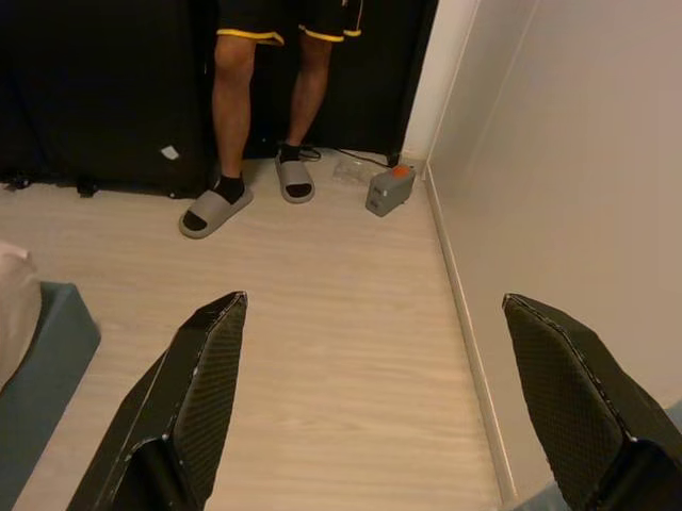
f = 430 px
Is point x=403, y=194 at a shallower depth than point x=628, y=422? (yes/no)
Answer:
no
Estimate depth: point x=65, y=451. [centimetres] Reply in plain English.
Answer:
Point x=65, y=451 has a depth from the camera of 81.2 cm.
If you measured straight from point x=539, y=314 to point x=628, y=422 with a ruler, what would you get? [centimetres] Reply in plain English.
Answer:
The straight-line distance between point x=539, y=314 and point x=628, y=422 is 3.2 cm.
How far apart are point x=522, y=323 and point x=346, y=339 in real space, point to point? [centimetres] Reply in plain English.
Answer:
distance from point x=522, y=323 to point x=346, y=339 is roughly 97.4 cm
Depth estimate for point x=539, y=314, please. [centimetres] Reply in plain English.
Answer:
The camera sees point x=539, y=314 at a depth of 9.7 cm.
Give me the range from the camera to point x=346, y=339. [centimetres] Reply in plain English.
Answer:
The range from the camera to point x=346, y=339 is 105.8 cm.
